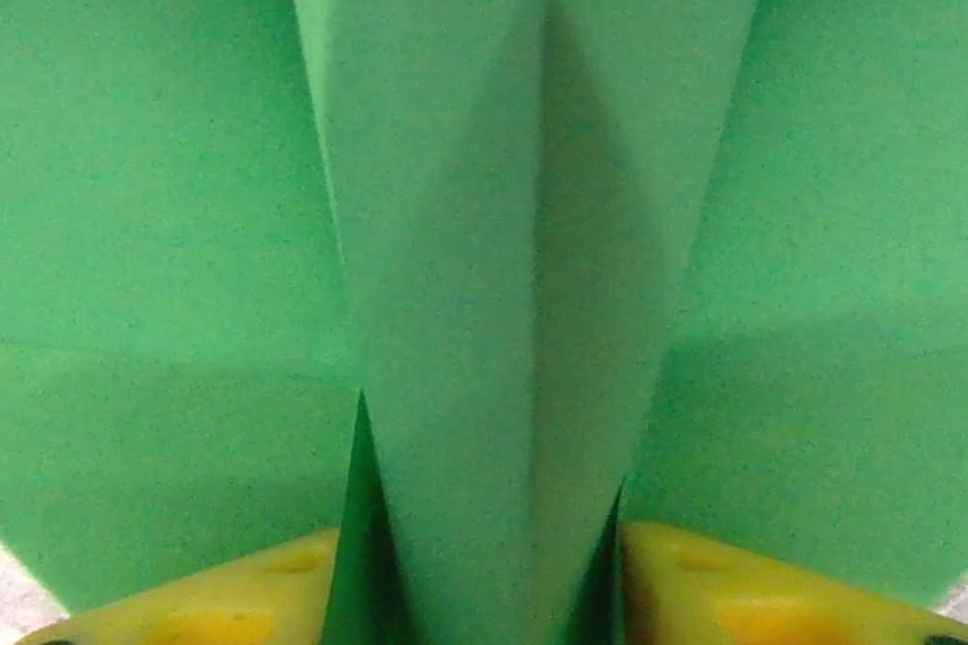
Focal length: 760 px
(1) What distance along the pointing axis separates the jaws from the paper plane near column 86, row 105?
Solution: About 0.9 cm.
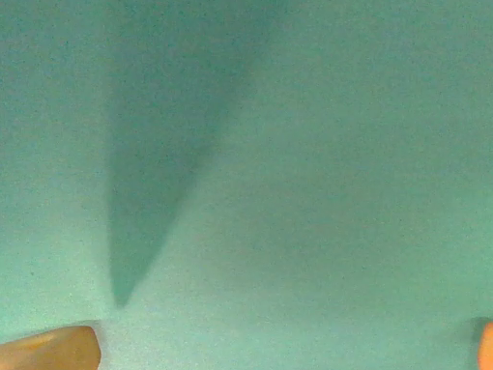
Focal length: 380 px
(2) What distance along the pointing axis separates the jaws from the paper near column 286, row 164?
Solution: About 0.6 cm.
